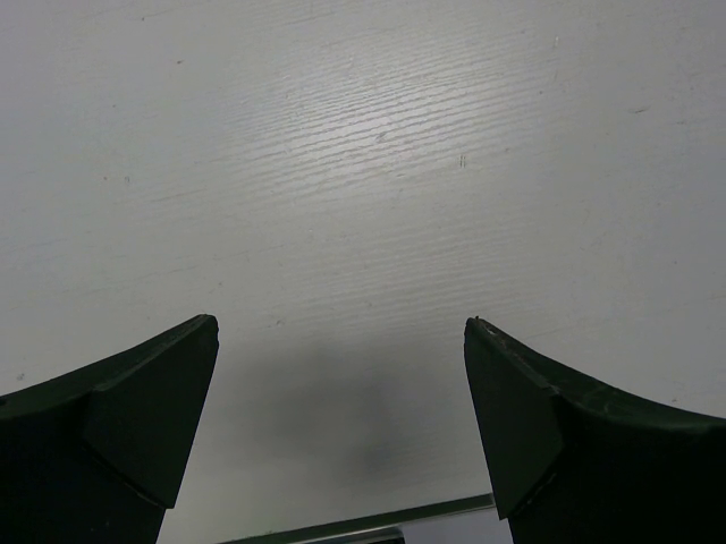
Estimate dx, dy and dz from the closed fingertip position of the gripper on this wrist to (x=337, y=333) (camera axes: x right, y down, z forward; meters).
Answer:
(-0.005, 0.018, 0.118)

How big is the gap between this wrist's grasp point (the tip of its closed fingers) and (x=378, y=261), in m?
0.12

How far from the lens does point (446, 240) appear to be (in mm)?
259

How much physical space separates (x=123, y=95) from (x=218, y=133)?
6.0 cm

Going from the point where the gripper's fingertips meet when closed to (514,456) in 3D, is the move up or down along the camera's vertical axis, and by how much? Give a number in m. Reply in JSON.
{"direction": "down", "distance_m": 0.025}

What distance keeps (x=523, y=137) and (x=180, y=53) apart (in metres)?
0.20

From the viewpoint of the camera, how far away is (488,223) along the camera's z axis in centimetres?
25.7

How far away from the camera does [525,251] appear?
0.26 m

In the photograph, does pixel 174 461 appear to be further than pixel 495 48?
No

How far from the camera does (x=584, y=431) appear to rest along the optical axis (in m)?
0.07

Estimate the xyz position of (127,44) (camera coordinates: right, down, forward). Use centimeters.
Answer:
(-13.1, -13.4, 25.4)

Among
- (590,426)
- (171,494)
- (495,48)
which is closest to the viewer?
(590,426)

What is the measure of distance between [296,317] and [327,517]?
0.428 ft

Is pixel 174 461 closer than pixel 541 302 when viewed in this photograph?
Yes

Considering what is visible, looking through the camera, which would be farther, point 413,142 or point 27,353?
point 27,353

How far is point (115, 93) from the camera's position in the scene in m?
0.26

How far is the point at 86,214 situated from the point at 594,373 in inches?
12.59

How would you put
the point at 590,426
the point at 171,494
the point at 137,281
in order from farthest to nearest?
the point at 137,281 > the point at 171,494 > the point at 590,426

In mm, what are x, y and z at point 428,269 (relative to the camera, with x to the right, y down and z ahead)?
(43, -4, 262)

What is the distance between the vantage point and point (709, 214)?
25.2 centimetres

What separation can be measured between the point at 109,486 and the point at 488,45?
26.4 centimetres

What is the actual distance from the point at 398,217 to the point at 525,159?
7.9 centimetres

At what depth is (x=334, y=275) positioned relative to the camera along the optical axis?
0.26m

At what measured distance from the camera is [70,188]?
0.27m

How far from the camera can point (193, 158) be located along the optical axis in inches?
10.24

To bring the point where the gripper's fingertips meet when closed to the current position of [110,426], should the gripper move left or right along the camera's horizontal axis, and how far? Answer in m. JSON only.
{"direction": "left", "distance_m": 0.043}

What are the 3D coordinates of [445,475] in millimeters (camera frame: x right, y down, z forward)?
(56, 124, 275)
